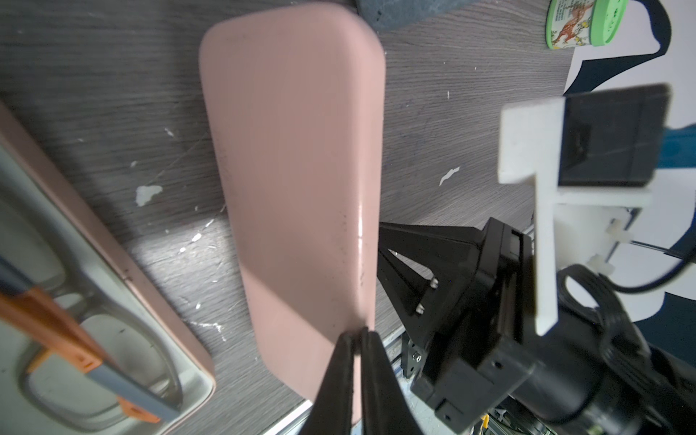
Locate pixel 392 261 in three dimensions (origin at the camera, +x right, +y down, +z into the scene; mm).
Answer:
(27, 31, 161)

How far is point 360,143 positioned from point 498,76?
26.3 centimetres

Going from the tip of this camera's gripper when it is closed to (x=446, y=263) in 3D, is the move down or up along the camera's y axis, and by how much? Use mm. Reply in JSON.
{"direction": "up", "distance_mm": 26}

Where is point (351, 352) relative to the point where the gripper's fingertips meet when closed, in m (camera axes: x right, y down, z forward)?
(0.000, -0.005, -0.012)

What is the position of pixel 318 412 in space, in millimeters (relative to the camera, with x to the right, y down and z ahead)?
(-8, 48, 62)

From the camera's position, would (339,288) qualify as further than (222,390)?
No

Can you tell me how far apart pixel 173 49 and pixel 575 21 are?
0.379 m

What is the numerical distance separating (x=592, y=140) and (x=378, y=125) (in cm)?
7.3

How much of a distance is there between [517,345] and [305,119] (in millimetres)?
103

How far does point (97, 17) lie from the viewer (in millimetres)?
84

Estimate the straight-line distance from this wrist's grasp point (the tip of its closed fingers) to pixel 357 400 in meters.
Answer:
0.021

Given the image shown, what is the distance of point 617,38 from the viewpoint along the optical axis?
35.1 centimetres

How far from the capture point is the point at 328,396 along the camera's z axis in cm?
6.6

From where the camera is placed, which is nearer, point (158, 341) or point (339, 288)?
point (339, 288)

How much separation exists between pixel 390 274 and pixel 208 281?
4.14 inches

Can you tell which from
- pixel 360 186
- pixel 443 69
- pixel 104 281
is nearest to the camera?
pixel 360 186

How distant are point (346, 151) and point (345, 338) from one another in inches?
2.58

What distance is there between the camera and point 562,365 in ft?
0.336

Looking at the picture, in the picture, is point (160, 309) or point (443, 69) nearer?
point (160, 309)

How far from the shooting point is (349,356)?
8.1cm

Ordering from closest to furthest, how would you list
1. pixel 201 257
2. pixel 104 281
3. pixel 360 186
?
pixel 360 186, pixel 104 281, pixel 201 257

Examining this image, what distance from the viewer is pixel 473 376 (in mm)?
99

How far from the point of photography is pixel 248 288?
0.429ft

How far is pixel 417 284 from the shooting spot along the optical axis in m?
0.156

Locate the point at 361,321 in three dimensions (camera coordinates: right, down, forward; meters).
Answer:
(0.004, 0.037, 0.088)

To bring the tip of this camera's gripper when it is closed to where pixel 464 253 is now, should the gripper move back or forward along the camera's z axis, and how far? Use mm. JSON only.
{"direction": "forward", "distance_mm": 22}

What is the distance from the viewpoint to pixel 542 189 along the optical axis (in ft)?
0.296
